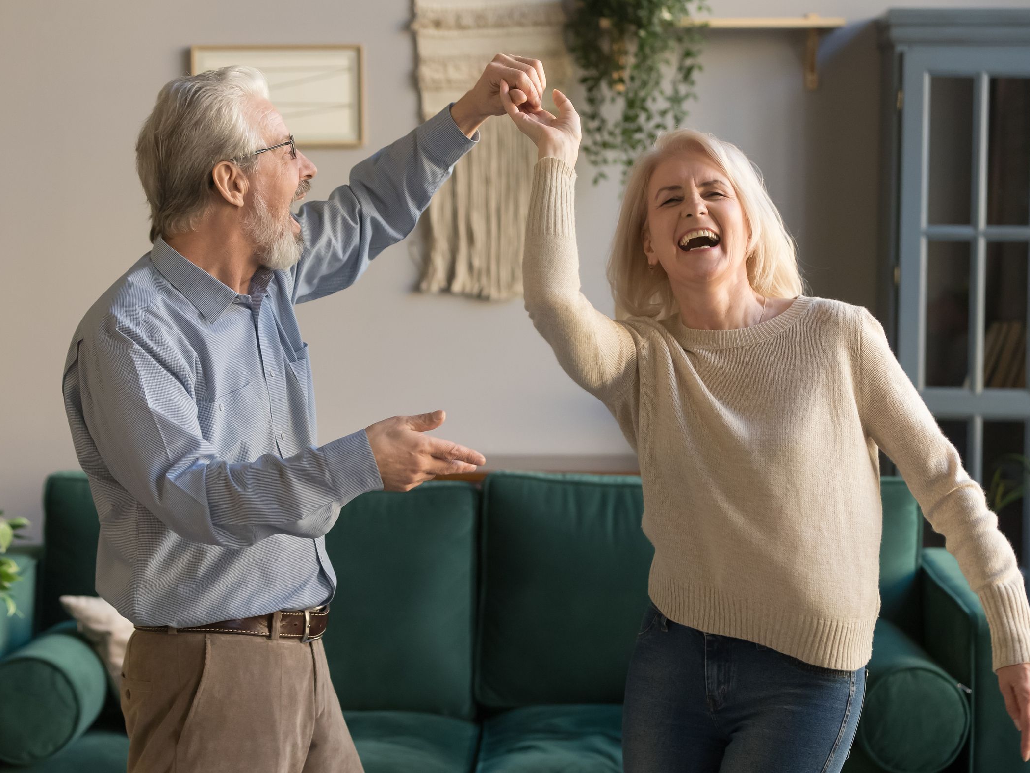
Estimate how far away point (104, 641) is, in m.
2.39
